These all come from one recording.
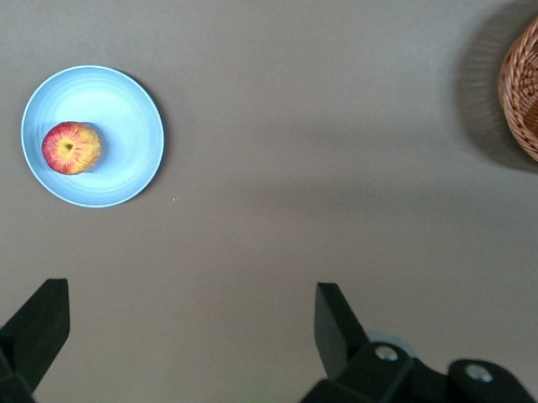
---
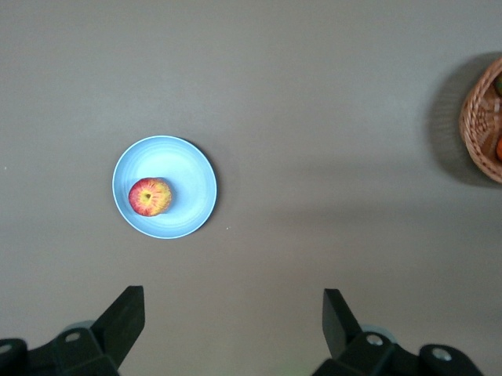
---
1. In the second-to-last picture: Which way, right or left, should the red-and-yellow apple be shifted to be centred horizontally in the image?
right
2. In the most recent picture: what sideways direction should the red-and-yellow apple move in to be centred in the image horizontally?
right
